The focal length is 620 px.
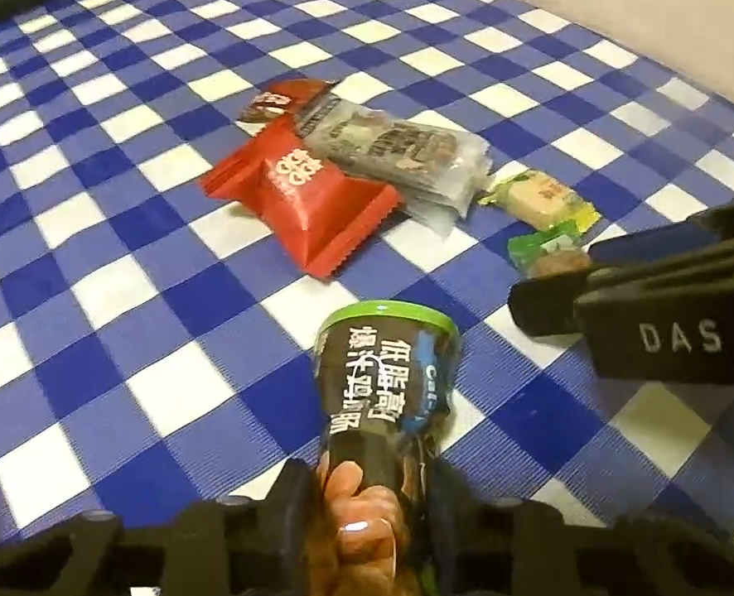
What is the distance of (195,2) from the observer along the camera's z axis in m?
0.42

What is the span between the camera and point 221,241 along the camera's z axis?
0.792 feet

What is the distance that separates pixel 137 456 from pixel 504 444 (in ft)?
0.37

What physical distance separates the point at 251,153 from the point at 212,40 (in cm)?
18.5

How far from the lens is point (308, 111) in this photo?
0.27 meters

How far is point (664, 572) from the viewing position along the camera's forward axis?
0.233 feet

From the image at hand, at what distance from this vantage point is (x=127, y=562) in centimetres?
8.5

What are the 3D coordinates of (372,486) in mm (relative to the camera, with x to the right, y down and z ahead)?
(1, 43, 138)

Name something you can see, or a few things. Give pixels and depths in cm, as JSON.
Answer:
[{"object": "blue-and-white checked tablecloth", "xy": [74, 149], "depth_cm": 29.0}]

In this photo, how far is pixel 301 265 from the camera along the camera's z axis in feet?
0.73

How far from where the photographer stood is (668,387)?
0.633ft

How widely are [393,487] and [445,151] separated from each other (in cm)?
15.1

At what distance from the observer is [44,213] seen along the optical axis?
0.840 feet

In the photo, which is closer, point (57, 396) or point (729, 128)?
point (57, 396)

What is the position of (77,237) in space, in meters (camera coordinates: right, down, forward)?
(-0.124, -0.027, 0.244)

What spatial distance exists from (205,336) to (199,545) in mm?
131

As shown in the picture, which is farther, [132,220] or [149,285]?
[132,220]

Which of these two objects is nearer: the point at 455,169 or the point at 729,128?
the point at 455,169
